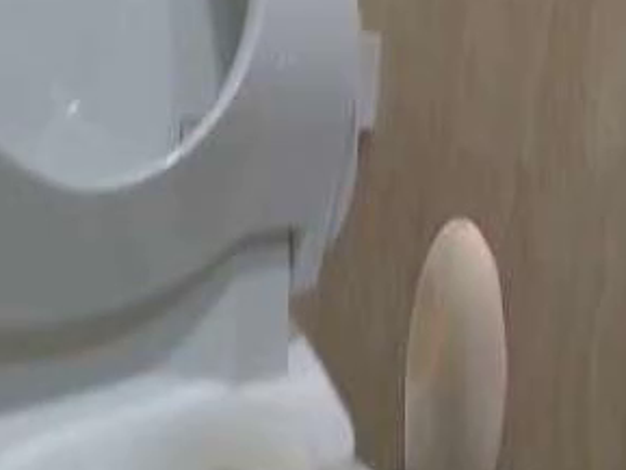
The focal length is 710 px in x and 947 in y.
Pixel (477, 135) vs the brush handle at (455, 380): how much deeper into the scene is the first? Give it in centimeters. about 62.7 centimetres
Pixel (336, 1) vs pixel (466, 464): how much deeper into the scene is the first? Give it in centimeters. about 31.1 centimetres
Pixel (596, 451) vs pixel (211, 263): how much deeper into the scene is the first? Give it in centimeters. about 24.8 centimetres
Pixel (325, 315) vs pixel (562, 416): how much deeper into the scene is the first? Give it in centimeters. about 22.3 centimetres
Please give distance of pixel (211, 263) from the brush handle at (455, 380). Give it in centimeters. about 32.5 centimetres
